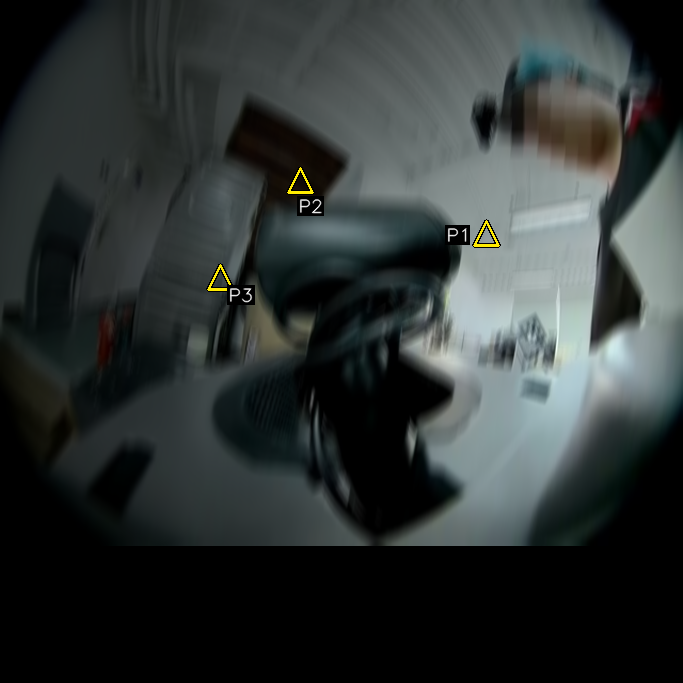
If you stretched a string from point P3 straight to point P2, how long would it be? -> It's about 57.3 inches.
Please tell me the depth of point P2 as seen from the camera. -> It's 68.6 inches away.
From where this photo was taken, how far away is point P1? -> Close to 91.6 inches.
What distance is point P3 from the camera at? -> Roughly 33.0 inches.
